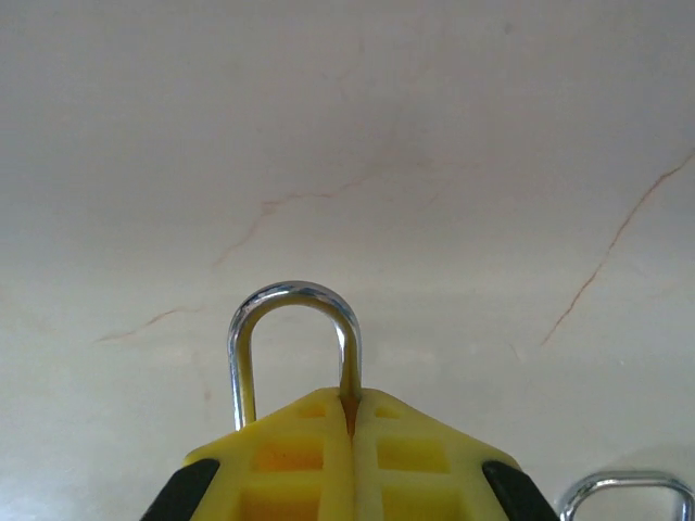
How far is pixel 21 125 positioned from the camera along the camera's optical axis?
0.137 m

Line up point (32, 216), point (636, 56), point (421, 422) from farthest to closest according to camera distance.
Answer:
point (32, 216) → point (636, 56) → point (421, 422)

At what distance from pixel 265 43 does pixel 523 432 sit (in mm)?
158

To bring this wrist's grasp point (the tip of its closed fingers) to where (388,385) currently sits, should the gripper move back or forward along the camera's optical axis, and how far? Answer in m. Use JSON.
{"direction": "forward", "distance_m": 0.059}

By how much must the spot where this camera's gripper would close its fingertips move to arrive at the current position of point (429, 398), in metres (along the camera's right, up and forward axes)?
(0.029, -0.016, 0.059)

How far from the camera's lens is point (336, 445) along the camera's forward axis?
2.67 inches

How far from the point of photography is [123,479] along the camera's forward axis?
0.571ft

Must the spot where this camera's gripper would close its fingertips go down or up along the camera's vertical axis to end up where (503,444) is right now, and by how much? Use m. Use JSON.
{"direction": "down", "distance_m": 0.035}

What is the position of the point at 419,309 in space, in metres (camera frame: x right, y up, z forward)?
(0.026, -0.017, 0.144)

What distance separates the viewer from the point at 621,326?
0.460 ft

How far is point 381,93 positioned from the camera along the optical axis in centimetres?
12.6

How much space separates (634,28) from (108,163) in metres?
0.162

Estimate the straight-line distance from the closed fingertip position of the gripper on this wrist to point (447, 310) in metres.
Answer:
0.062

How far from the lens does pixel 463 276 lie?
14.0 centimetres

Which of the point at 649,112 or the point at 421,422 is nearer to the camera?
the point at 421,422

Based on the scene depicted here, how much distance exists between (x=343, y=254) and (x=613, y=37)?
99mm

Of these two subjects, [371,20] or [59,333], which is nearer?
[371,20]

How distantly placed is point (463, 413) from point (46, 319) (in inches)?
6.18

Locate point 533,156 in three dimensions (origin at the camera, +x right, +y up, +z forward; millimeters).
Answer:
(57, 31, 128)

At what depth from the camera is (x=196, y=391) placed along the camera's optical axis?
0.160 meters

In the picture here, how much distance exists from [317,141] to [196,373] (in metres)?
0.095

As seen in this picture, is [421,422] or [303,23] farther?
[303,23]

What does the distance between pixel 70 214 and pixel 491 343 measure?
151 mm

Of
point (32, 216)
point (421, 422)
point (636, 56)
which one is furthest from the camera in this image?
point (32, 216)

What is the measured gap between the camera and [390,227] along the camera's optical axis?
137 millimetres

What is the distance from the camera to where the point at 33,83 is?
13.3 cm

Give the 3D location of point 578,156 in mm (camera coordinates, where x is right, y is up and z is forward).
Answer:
(70, 31, 127)
